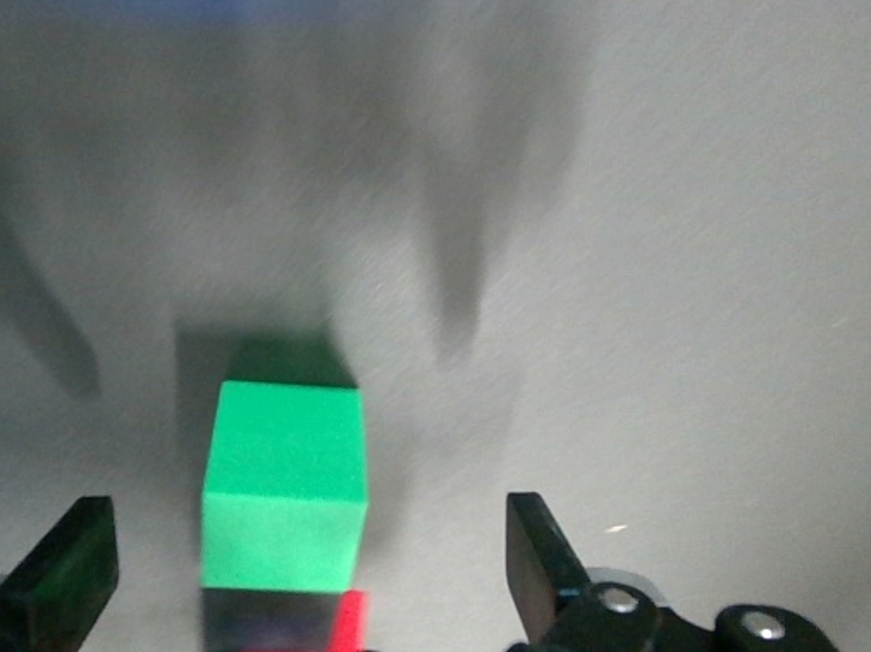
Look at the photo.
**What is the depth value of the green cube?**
~5.5 inches

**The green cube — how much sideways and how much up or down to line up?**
Left: 0.1 inches, up: 0.9 inches

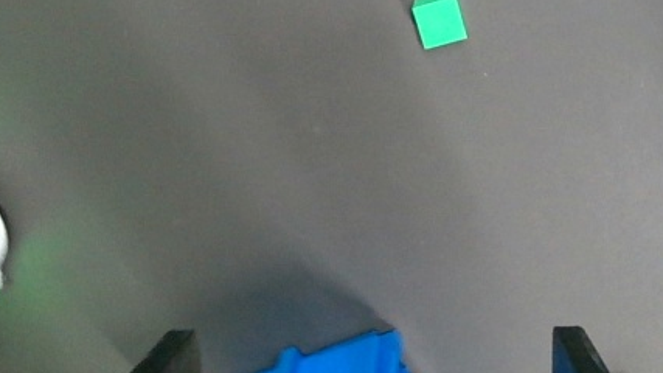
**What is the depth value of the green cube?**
~18.6 inches

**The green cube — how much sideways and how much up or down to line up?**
Right: 1.0 inches, up: 5.3 inches

